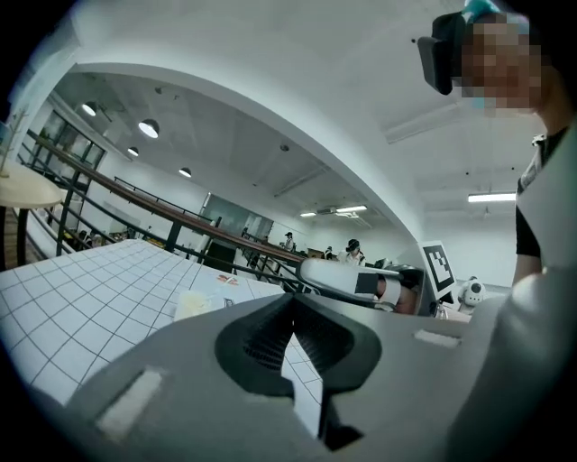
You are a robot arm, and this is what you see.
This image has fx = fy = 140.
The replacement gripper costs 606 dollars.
please estimate depth for the spot located at (194, 302)
Roughly is fine.
0.3 m.

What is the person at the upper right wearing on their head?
A dark headset

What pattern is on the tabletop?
It has a white grid of squares with dark lines.

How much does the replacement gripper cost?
606 dollars

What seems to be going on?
Someone working with a gripper at a table

I'm trying to figure out if pixel (365, 160) or pixel (171, 240) is closer to the camera. Which?
Pixel (171, 240).

